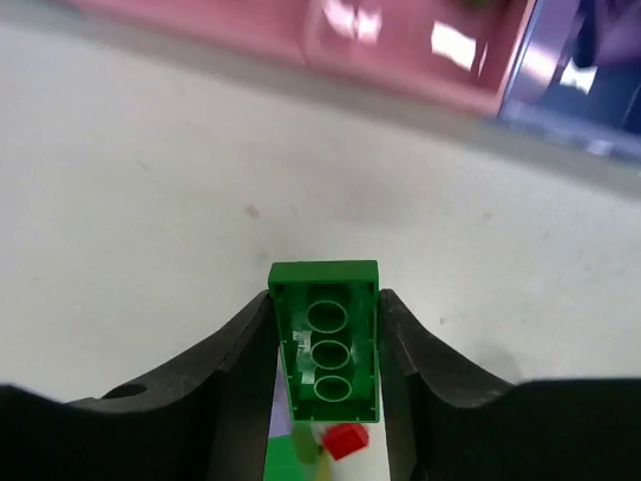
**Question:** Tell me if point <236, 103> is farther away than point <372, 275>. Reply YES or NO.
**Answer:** YES

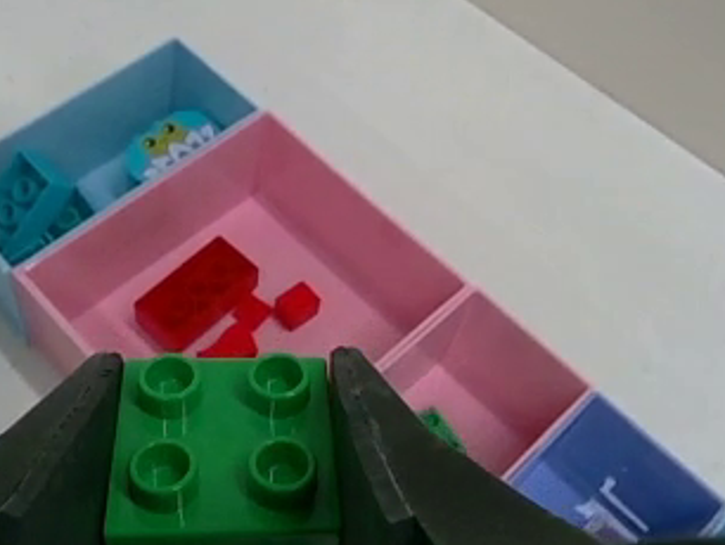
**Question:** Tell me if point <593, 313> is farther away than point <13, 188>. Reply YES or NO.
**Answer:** YES

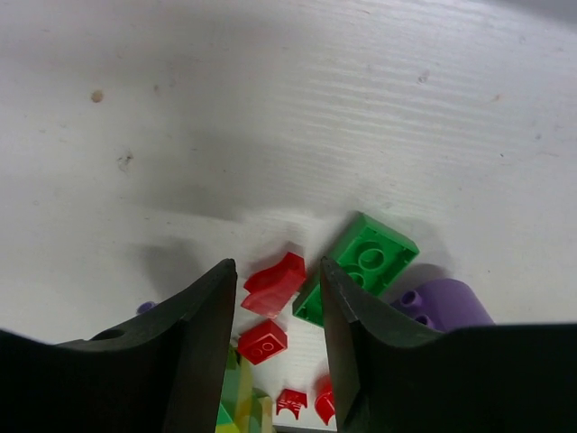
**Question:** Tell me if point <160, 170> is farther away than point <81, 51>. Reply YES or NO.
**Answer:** YES

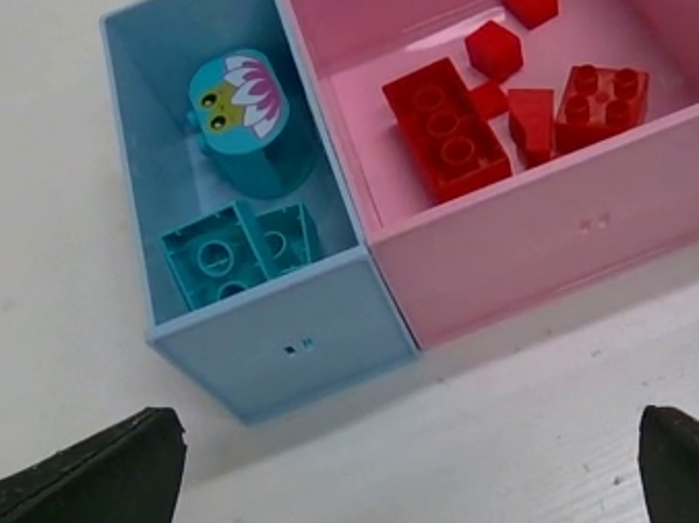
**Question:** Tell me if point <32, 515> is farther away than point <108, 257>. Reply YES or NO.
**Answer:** NO

